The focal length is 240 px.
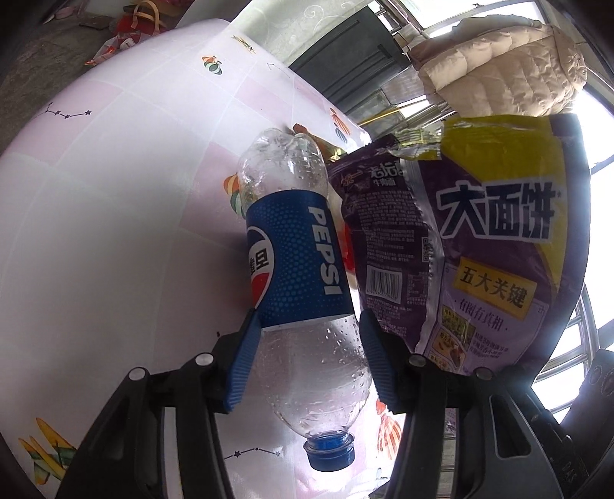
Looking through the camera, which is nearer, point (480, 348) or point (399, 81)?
point (480, 348)

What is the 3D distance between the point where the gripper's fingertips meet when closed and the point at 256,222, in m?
0.063

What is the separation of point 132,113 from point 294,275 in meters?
0.192

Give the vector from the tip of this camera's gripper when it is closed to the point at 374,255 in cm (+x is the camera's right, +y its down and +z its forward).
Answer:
(5.2, -3.7, 4.5)

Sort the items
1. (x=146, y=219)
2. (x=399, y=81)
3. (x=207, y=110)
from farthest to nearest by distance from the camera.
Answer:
1. (x=399, y=81)
2. (x=207, y=110)
3. (x=146, y=219)

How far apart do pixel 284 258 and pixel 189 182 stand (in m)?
0.107

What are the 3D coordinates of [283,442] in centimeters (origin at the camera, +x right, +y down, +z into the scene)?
(-1.8, 13.7, 13.6)

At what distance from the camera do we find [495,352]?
0.096 m

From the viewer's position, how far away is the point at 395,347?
0.282 feet

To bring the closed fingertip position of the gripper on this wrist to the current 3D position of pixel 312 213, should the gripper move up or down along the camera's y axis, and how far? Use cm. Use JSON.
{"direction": "up", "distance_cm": 5.9}

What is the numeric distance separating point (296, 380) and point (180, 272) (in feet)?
0.313

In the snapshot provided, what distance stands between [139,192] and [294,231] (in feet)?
0.363

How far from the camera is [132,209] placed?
0.120 meters

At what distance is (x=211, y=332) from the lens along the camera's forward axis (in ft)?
0.448

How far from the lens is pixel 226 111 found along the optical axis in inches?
8.67

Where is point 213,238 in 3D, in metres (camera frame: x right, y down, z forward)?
(-0.068, -0.014, 0.162)

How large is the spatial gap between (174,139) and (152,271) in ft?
0.381

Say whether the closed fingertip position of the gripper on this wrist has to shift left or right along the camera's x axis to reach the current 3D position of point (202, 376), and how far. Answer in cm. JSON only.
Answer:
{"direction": "left", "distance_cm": 3.5}

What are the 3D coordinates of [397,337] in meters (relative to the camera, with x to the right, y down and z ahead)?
(0.039, 0.034, 0.091)

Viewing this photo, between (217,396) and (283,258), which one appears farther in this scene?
(283,258)

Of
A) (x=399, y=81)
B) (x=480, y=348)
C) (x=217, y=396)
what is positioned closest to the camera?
(x=217, y=396)

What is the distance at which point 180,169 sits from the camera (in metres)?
0.157

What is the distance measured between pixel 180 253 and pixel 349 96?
3.333 feet

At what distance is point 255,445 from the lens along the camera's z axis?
0.121 m

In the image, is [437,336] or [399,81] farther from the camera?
[399,81]

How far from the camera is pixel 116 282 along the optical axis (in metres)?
0.101

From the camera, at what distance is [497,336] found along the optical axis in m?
0.095
